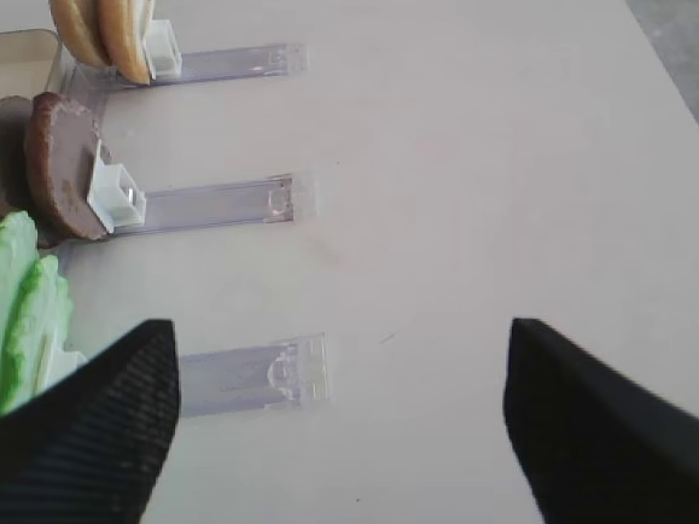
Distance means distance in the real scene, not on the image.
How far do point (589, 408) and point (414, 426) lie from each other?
240 mm

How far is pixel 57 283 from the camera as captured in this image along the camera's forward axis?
1.047ft

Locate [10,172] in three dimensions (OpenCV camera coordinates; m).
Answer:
(-0.193, -0.051, 0.334)

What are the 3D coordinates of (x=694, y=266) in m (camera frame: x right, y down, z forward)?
(0.208, 0.002, 0.361)

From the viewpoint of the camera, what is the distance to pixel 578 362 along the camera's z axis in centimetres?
10.0

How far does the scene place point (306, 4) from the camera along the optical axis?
0.53 meters

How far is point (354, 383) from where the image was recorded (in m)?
0.33

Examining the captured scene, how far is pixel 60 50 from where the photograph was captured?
482 millimetres

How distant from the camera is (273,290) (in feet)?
1.21

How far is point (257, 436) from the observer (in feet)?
1.05

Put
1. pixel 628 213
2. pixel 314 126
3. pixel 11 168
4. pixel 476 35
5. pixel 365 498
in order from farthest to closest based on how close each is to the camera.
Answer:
pixel 476 35, pixel 314 126, pixel 628 213, pixel 11 168, pixel 365 498

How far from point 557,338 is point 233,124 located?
0.38 meters

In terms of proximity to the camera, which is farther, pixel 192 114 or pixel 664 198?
pixel 192 114

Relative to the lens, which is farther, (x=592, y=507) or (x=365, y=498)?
(x=365, y=498)

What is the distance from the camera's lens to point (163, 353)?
113 mm

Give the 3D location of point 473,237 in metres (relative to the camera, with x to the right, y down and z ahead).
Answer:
(0.080, -0.016, 0.380)

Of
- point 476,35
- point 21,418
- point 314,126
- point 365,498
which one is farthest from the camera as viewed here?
point 476,35

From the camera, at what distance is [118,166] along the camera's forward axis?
0.37m

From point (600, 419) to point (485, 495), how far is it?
0.24m

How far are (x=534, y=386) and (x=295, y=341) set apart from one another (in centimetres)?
25.2

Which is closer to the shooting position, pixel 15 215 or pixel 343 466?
pixel 15 215

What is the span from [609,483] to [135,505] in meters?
0.08

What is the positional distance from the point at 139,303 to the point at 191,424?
0.09 m
